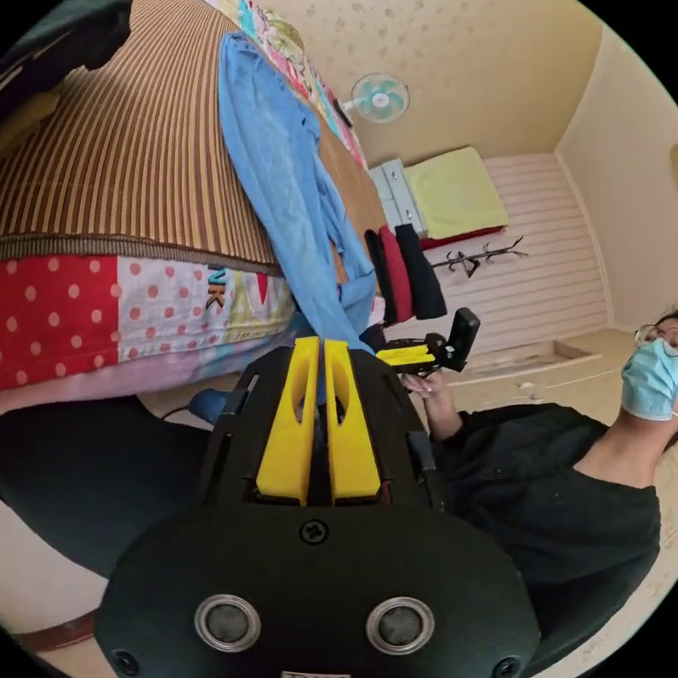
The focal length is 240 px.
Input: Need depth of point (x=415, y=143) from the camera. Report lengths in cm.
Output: 213.4 cm
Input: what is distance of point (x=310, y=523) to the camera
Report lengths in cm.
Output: 4.7 cm
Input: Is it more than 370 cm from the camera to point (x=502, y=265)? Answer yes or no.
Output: no
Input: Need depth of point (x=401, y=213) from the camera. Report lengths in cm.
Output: 247.1 cm
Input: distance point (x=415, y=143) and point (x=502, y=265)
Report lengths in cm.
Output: 176.2 cm
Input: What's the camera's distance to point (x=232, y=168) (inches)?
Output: 11.8 in
